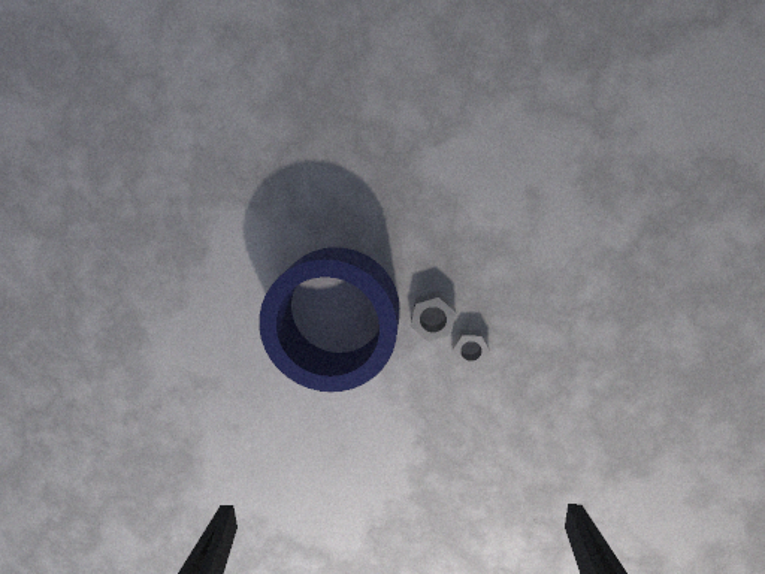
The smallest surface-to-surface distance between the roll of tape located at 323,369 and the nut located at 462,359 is 4.6 cm.
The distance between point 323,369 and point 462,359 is 10.9 cm.
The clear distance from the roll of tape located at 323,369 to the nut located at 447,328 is 0.9 cm.
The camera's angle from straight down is 15 degrees.
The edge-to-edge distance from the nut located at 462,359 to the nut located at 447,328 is 0.9 cm.
